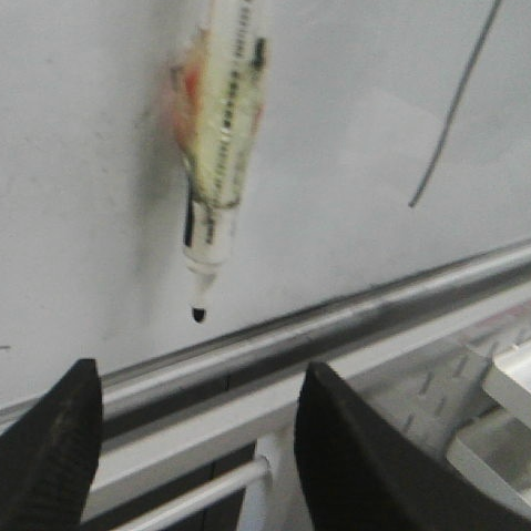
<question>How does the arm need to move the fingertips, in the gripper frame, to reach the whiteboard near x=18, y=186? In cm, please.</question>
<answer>left 4.8 centimetres / up 3.5 centimetres / forward 4.4 centimetres</answer>
